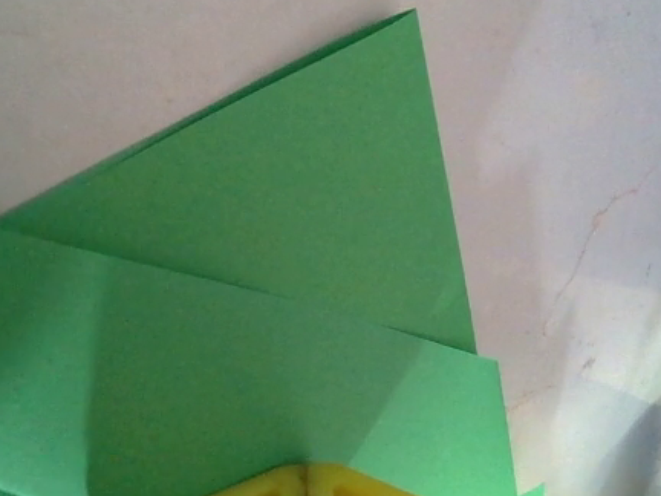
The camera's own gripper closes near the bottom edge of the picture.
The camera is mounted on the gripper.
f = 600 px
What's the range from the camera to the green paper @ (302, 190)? 8.0 cm from the camera.
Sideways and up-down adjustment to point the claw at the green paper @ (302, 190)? Move the gripper 0.1 cm to the left and 4.7 cm up.
